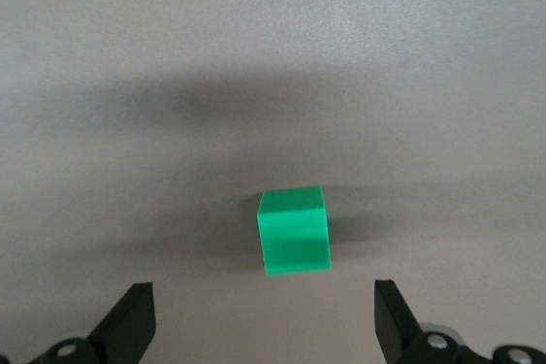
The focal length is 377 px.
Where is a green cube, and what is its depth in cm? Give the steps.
Pixel: (294, 229)
Opposite edges: (289, 189), (297, 272)
Span in pixels = √((297 - 289)² + (272 - 189)²) = 83 px
Actual span ≈ 4.6 cm
Depth = focal length · actual span / span in pixels = 377 · 4.6 / 83 = 20.9 cm
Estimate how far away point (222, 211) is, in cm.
22.9
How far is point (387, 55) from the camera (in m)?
0.204
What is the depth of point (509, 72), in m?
0.204
